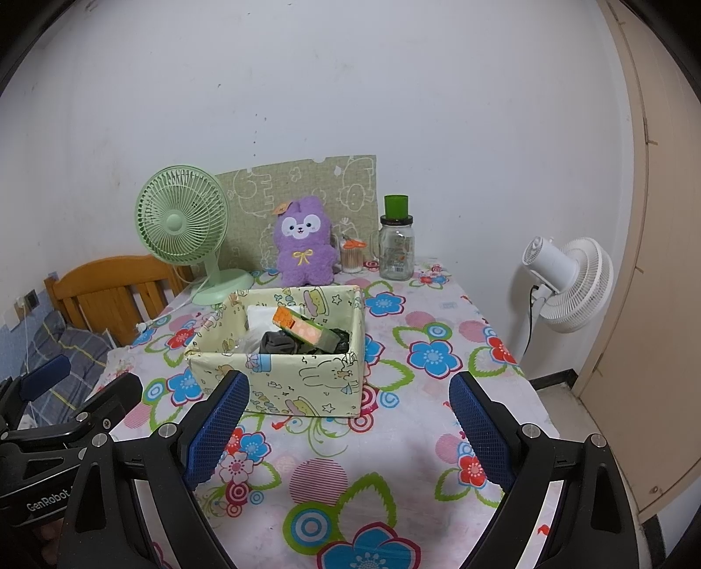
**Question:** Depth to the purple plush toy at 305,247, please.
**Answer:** Roughly 23.1 inches.

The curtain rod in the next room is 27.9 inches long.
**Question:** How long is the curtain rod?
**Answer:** The curtain rod is 27.9 inches long.

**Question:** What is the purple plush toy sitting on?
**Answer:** The table with the floral cloth

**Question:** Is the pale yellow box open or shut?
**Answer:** The pale yellow box is open at the top.

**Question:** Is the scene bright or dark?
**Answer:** Fairly bright, with soft indoor light

